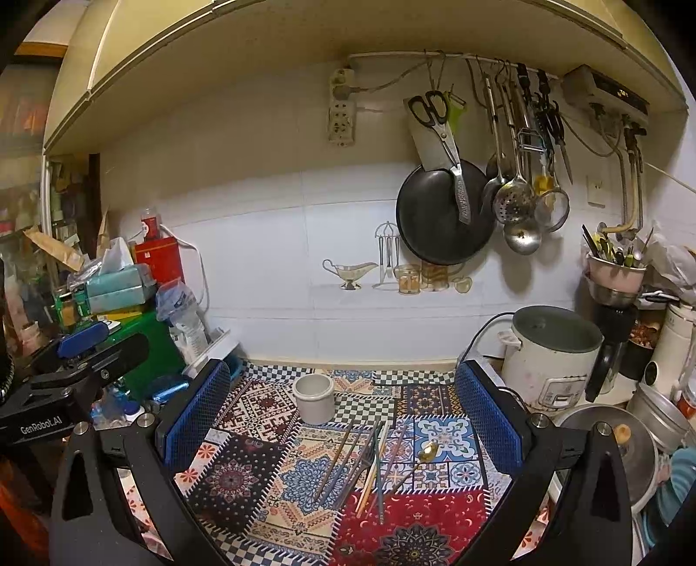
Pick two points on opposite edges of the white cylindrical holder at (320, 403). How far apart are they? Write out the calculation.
Actual size ≈ 8.1 cm
Opposite edges: (295, 399), (334, 398)
Size in the image = sqrt((334 - 295)^2 + (399 - 398)^2) = 39 px
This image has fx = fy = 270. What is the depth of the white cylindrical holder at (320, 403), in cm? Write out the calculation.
Distance from the camera = focal length * actual size / size in the image = 270 * 8.1 / 39 = 56.1 cm
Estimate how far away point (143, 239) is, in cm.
64.2
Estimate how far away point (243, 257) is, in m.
0.68
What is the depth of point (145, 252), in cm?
62.3
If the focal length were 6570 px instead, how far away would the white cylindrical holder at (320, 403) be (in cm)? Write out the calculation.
Distance from the camera = focal length * actual size / size in the image = 6570 * 8.1 / 39 = 1364.5 cm
